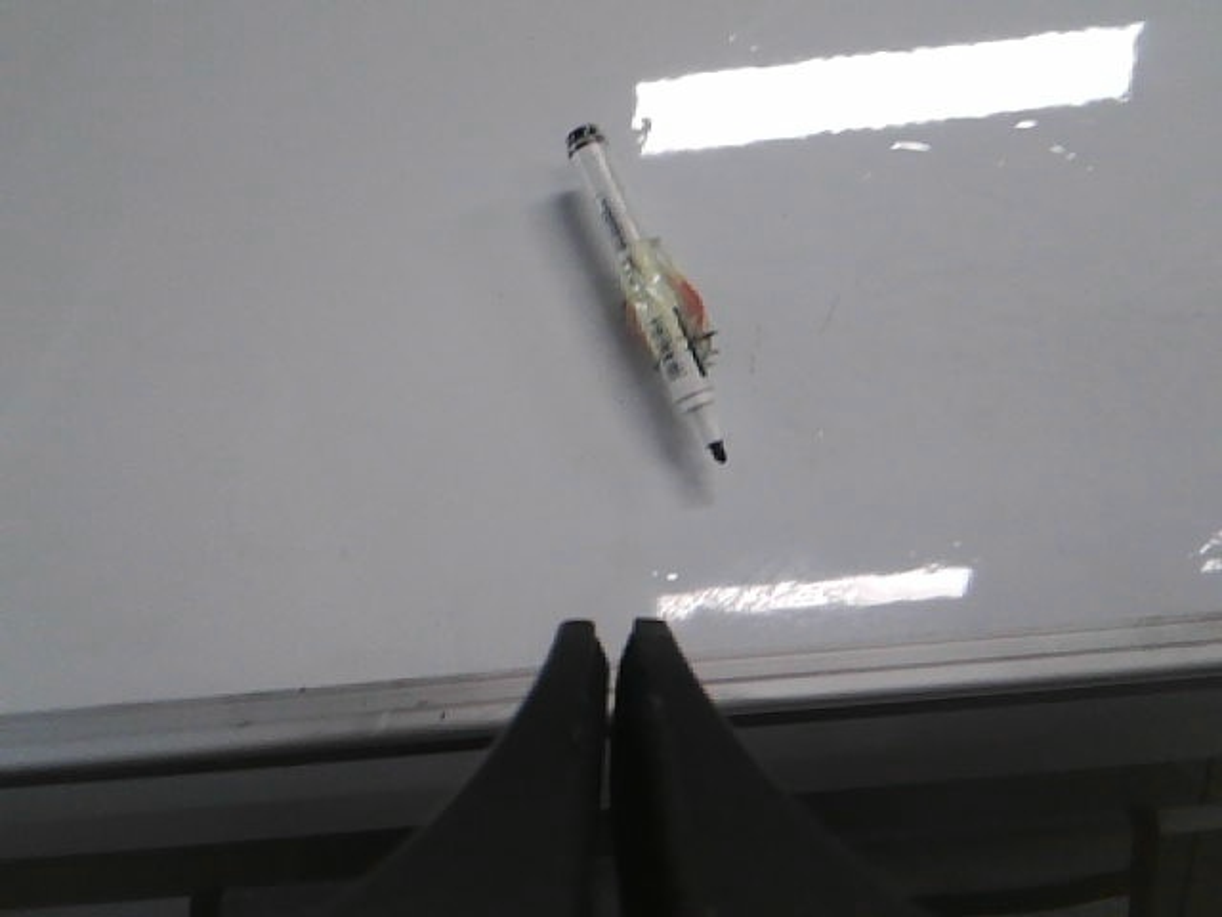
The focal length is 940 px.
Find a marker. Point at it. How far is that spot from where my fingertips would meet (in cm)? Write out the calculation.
Where the fingertips would meet: pixel (609, 687), depth ≈ 11.6 cm
Marker: pixel (669, 319), depth ≈ 33.3 cm
Ahead = object depth - fingertip depth = 33.3 - 11.6 = 21.7 cm
Right of the fingertips ≈ 2.1 cm
Down from the fingertips ≈ -6.8 cm
Total distance = √(ahead² + right² + down²) = √(21.7² + 2.1² + (-6.8)²) = 22.8 cm
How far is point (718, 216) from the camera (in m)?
0.371
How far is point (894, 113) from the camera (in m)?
0.384
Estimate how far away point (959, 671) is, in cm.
32.7
